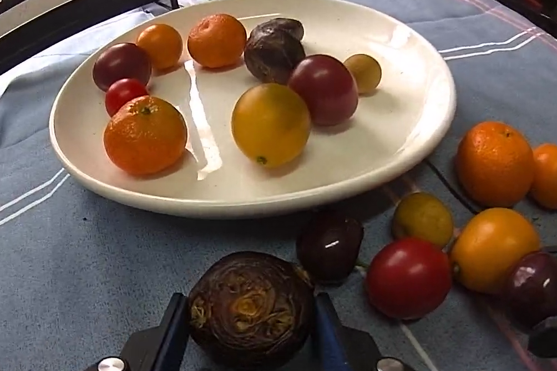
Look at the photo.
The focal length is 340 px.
Measure the width of the dark brown wrinkled fruit near column 252, row 303 from the image. In inches, please. Use a full sentence. The width of the dark brown wrinkled fruit near column 252, row 303 is 1.6 inches.
Work out which of the big mandarin near column 144, row 137 and the white plate is closer to the camera. Use a full sentence. From the camera's viewpoint, the closer of the big mandarin near column 144, row 137 and the white plate is the big mandarin.
What distance separates the blue cloth from the camera? In inches, please. Use a full sentence. The camera is separated from the blue cloth by 5.9 inches.
Based on this photo, what's the distance between the blue cloth near column 27, row 275 and the big mandarin near column 144, row 137? In inches, please. Use a full sentence. The big mandarin near column 144, row 137 lies at a distance from the blue cloth near column 27, row 275 of about 3.7 inches.
